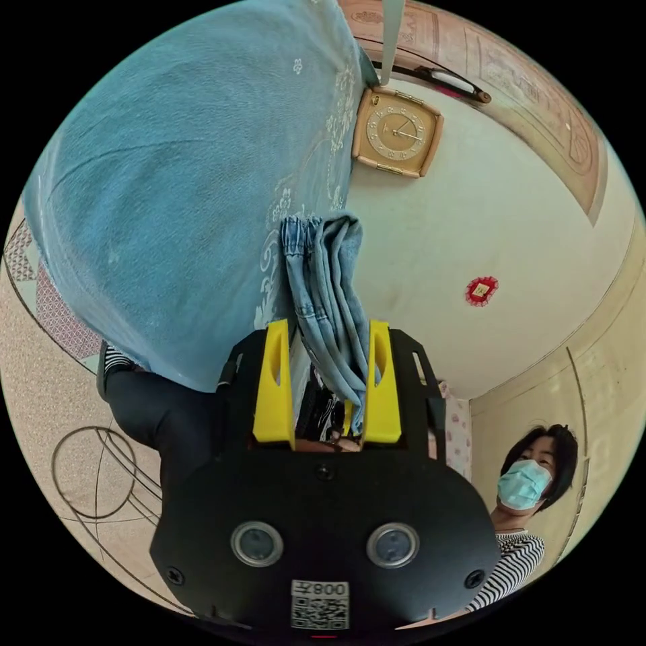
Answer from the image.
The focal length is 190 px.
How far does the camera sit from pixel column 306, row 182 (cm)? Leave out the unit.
27
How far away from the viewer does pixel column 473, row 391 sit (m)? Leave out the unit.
2.37
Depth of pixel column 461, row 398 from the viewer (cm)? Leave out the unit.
258
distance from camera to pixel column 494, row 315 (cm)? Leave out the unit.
128
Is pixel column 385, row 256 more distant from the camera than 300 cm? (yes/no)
no
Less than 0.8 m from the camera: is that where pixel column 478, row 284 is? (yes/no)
no
